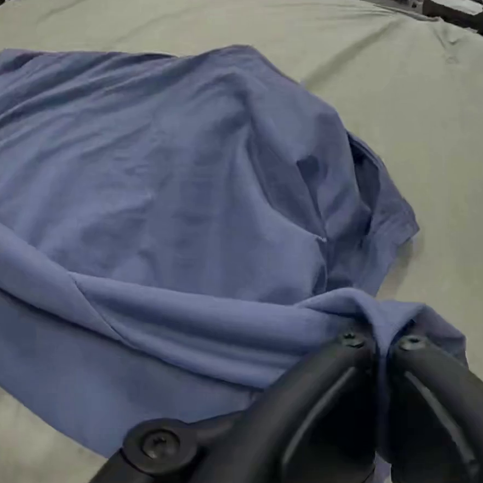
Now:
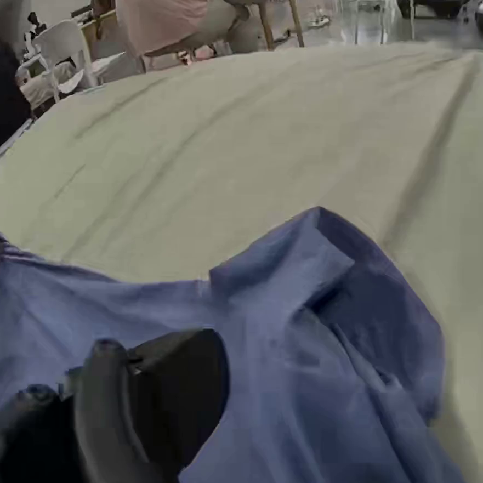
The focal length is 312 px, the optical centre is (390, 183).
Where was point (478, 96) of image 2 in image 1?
[391, 41]
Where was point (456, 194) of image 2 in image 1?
[349, 88]
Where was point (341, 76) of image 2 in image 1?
[281, 6]
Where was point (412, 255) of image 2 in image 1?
hidden
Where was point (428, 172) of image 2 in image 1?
[332, 73]
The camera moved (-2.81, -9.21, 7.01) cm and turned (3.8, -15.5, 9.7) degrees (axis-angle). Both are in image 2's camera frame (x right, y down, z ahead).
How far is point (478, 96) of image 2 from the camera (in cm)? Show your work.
In image 1: (391, 41)
Lens distortion: too large to triangulate
Estimated depth ~ 43.3 cm
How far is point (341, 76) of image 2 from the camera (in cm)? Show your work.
In image 1: (281, 6)
Lens distortion: too large to triangulate
Estimated depth ~ 50.7 cm
